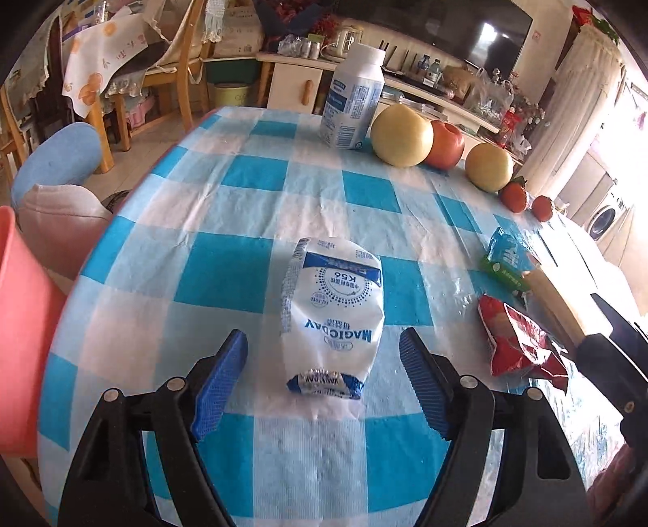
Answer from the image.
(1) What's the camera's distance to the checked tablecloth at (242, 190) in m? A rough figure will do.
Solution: 0.19
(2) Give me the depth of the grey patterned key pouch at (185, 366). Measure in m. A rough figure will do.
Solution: No grey patterned key pouch in this image
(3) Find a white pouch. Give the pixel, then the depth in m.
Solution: (332, 316), 0.11 m
